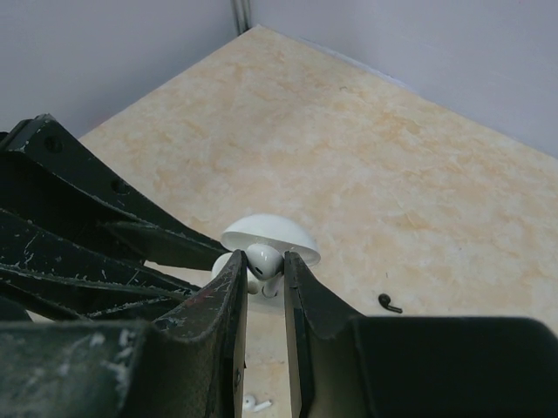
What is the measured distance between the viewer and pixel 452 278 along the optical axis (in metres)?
0.44

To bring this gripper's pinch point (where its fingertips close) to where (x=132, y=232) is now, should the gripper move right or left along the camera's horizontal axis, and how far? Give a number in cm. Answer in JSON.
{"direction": "left", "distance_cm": 7.1}

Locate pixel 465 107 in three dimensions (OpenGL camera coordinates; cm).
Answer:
(32.8, 18.4, -59.6)

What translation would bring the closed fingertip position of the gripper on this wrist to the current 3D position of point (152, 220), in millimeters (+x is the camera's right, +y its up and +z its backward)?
(-58, 16, -16)

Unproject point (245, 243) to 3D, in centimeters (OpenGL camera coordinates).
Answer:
(-1.6, -1.5, -16.2)

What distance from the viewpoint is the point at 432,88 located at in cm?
61.6

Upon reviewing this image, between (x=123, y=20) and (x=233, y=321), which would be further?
(x=123, y=20)

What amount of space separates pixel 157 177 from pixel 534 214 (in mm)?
581

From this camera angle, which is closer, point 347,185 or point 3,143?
point 3,143

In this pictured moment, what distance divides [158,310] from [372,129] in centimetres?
52.3

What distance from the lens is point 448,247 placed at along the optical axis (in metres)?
0.47

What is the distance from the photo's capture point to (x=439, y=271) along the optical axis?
1.471ft

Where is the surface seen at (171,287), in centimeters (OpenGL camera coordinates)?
(-4.9, -3.5, -15.7)

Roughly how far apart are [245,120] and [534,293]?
0.51m

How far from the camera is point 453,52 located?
55.0 cm

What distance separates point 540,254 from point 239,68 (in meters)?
0.63

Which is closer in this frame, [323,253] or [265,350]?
[265,350]

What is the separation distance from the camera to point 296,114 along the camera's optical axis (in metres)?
0.63

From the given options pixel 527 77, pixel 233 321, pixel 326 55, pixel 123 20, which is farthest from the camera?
pixel 326 55

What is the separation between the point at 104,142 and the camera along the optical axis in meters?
0.63

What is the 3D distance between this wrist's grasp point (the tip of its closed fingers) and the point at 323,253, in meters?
0.33

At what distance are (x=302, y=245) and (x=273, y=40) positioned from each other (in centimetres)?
73.8

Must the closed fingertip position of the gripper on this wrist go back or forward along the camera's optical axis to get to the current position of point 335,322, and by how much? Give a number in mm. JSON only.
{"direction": "back", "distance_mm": 75}

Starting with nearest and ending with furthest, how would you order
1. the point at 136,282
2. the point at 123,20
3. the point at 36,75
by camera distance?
1. the point at 136,282
2. the point at 36,75
3. the point at 123,20

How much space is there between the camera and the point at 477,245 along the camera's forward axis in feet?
1.52

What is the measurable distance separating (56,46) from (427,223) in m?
0.68

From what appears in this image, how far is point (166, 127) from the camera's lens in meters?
0.64
